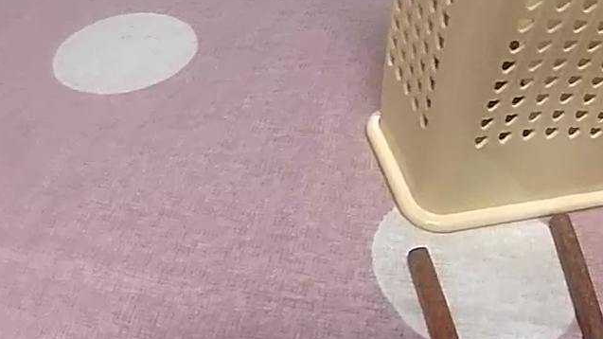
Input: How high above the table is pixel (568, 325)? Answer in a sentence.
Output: Its height is 0.0 centimeters.
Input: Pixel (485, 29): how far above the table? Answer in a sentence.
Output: Its height is 7.8 centimeters.
